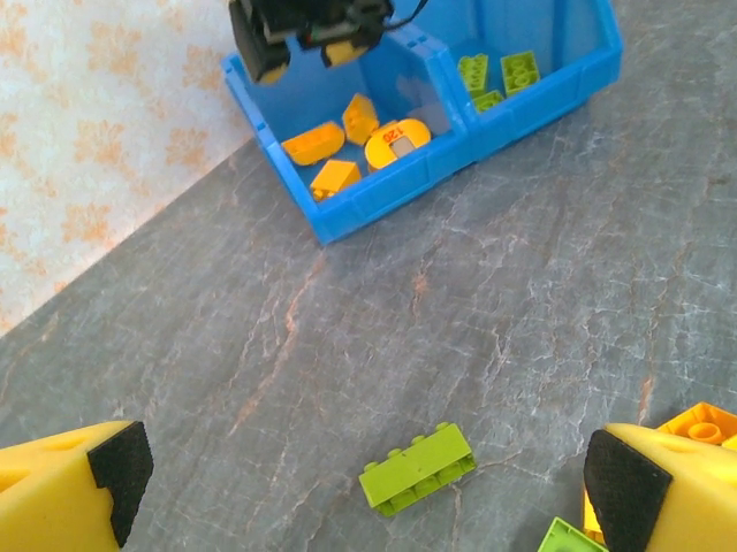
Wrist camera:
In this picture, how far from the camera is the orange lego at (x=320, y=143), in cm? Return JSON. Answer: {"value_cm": 48.7}
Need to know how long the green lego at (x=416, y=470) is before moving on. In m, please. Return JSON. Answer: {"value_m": 0.063}
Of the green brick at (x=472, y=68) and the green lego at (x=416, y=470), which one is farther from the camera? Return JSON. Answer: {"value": "green brick"}
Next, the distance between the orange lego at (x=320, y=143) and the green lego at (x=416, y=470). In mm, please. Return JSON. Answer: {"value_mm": 354}
